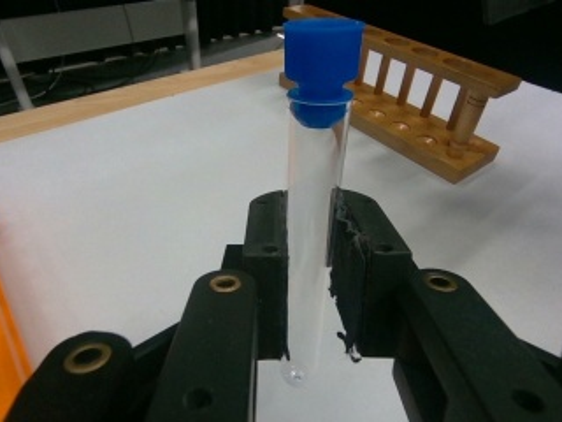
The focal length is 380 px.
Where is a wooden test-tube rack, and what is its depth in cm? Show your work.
Location: (443, 145)
Edge pixels: (407, 157), (445, 51)
Size in the image = √((445 − 407)² + (157 − 51)²) = 113 px
True size ≈ 9.2 cm
Depth = focal length × true size ÷ size in the image = 380 × 9.2 ÷ 113 = 30.9 cm
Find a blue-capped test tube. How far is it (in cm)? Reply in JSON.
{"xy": [322, 39], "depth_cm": 6.2}
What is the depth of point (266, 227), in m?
0.086
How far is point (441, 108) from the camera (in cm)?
42.6
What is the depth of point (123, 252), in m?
0.249
